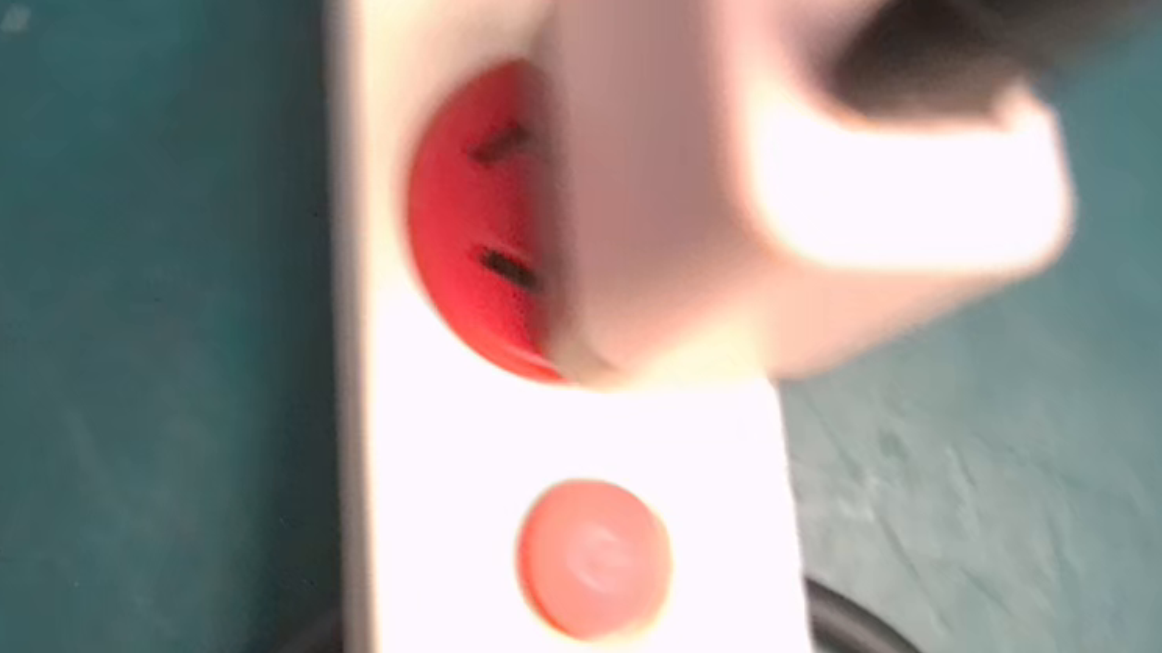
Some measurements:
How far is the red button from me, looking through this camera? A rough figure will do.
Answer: It's 10 cm away.
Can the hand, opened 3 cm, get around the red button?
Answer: yes
